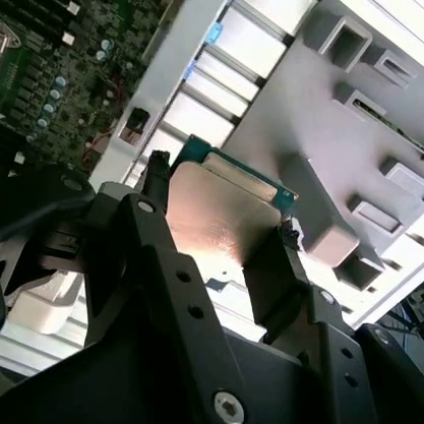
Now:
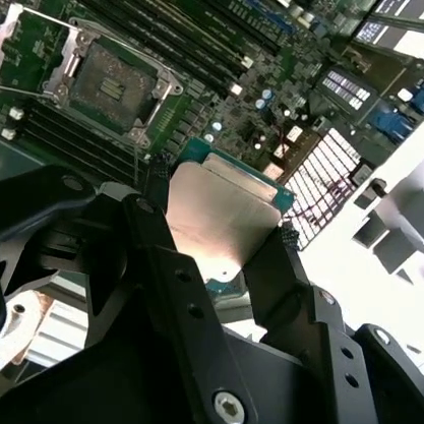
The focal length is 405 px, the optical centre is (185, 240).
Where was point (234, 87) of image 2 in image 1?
[65, 36]
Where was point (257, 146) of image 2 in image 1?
[106, 103]
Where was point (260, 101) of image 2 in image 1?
[101, 52]
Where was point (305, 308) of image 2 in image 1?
on the gripper
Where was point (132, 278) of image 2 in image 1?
on the gripper
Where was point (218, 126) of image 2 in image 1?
[61, 81]
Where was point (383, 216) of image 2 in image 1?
hidden
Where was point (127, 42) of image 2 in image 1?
out of view
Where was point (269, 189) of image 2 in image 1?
moved
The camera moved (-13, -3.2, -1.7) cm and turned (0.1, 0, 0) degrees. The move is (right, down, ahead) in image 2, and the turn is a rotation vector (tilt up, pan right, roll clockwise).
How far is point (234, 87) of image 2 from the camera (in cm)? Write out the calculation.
In image 1: (65, 36)
Lens distortion: small
Without the rotation = (65, 36) rotated by (-0.1, 0, 0) degrees = (65, 37)
Parallax in x = 65 - 234 = -169 px
Pixels from centre = 65 - 185 = -120 px
Depth = (focal length * move right - pixels from centre * move ahead) / parallax = (405 * (-13) - (-120) * (-1.7)) / (-169) = (-5265 - 204) / (-169) = -5469 / (-169) = 32.4 cm
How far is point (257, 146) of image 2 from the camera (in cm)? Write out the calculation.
In image 1: (106, 103)
Lens distortion: small
Without the rotation = (106, 103) rotated by (-0.1, 0, 0) degrees = (106, 104)
Parallax in x = 106 - 257 = -151 px
Pixels from centre = 106 - 185 = -79 px
Depth = (focal length * move right - pixels from centre * move ahead) / parallax = (405 * (-13) - (-79) * (-1.7)) / (-151) = (-5265 - 134.3) / (-151) = -5399.3 / (-151) = 35.8 cm
